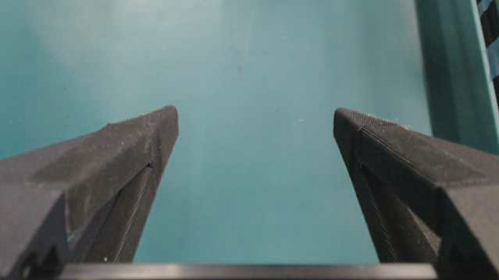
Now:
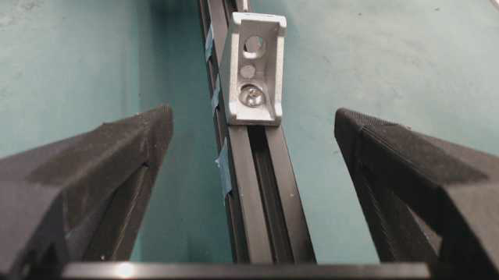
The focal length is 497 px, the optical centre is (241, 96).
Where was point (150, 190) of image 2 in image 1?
on the gripper
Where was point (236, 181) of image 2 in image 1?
out of view
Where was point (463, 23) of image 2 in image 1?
out of view
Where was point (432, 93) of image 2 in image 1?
out of view
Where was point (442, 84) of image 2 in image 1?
out of view
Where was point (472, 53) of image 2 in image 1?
out of view
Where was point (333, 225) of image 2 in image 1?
out of view
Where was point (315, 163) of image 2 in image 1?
out of view
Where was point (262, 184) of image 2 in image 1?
out of view
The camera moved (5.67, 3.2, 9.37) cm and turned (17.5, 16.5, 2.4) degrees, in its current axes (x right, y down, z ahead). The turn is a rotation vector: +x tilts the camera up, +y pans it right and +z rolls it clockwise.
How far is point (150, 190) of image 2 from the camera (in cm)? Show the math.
Same point in image 1: it moves with the camera, so can't triangulate
Depth by eye ≈ 14.6 cm
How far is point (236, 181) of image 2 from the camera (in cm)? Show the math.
Same point in image 1: out of view, so can't triangulate
Depth by eye ≈ 15.4 cm
